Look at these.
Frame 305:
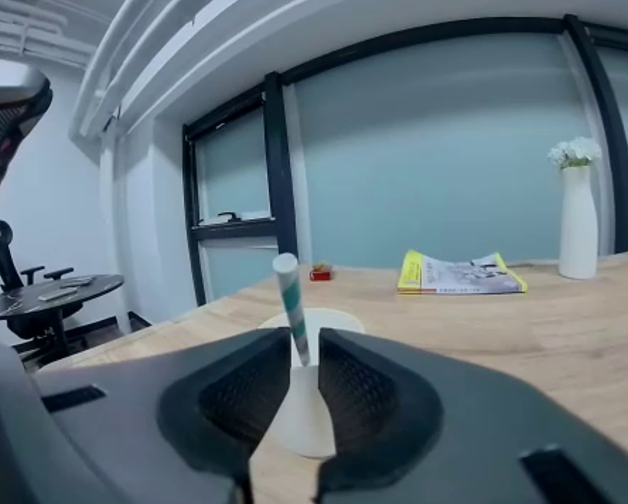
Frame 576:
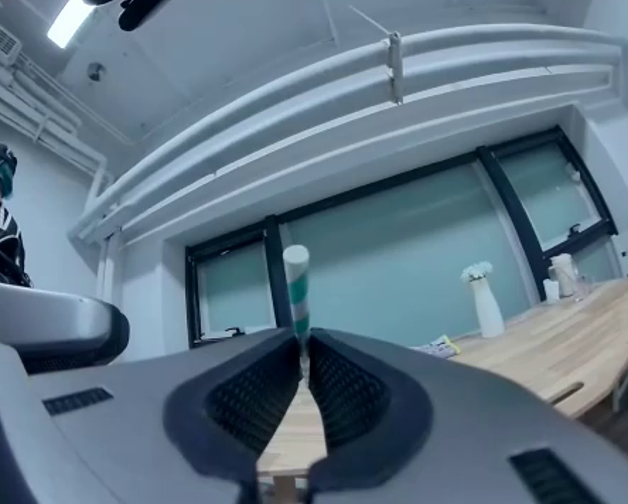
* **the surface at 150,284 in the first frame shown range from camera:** 1.44 m.
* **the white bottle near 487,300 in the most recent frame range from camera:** 0.70 m.
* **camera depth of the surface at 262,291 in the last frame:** 1.54 m.
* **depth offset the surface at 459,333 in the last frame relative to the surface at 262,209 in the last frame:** -0.32 m.
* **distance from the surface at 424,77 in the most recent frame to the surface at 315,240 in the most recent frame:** 1.22 m.
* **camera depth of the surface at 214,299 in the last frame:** 1.67 m.
